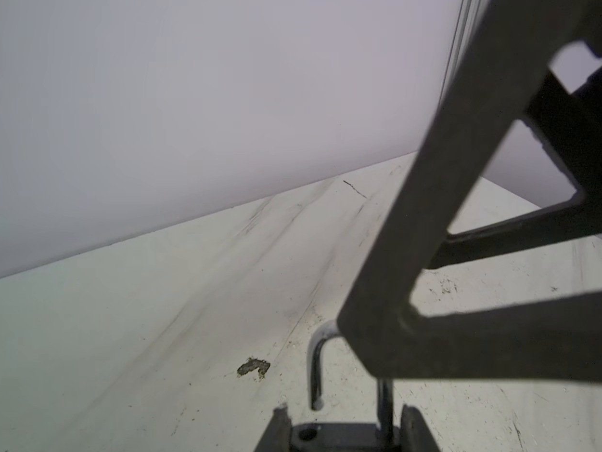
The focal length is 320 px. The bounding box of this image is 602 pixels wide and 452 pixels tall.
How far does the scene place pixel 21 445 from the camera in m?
0.293

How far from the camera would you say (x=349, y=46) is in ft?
1.852

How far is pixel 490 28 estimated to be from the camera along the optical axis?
0.120ft

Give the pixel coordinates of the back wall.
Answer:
[145,85]

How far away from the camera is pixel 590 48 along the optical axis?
0.124 ft

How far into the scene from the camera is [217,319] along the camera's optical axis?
386 mm

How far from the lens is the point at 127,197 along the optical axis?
502 millimetres

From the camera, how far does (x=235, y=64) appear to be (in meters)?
0.489

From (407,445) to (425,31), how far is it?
0.727 m

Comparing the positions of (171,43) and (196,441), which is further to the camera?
(171,43)

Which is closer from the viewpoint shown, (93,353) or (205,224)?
(93,353)

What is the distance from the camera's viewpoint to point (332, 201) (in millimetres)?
582

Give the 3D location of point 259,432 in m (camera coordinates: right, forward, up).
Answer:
(-0.035, 0.286, -0.171)

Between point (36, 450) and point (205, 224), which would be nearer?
point (36, 450)

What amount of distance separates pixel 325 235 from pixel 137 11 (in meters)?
0.338

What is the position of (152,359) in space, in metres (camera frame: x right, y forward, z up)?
(-0.147, 0.350, -0.128)

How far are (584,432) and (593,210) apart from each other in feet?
0.990

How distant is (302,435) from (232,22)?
1.606 feet
